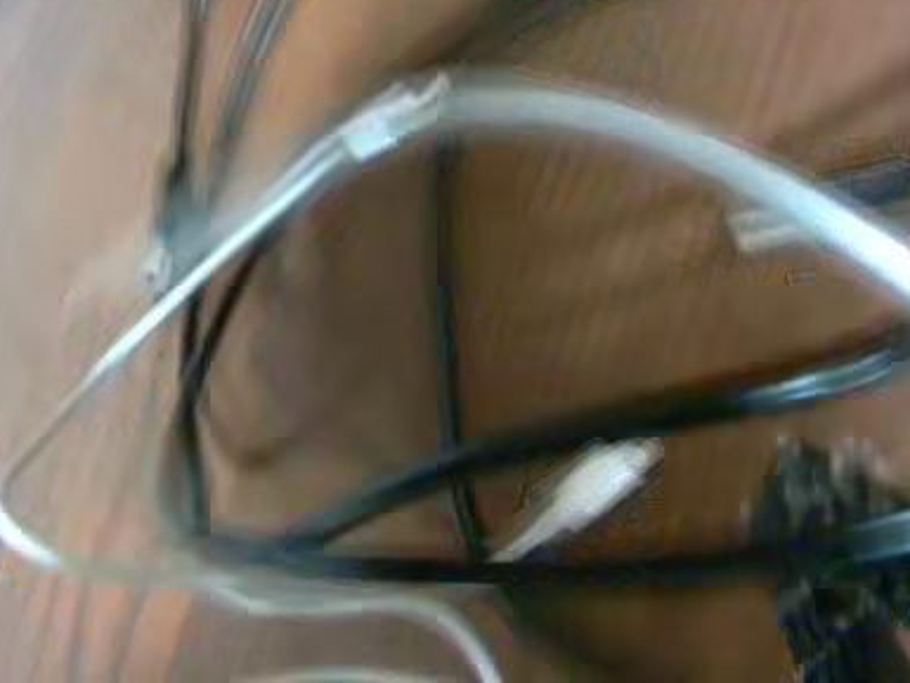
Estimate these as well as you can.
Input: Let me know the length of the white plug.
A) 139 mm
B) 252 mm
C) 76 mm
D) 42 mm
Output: D
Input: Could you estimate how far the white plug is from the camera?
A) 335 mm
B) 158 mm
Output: B
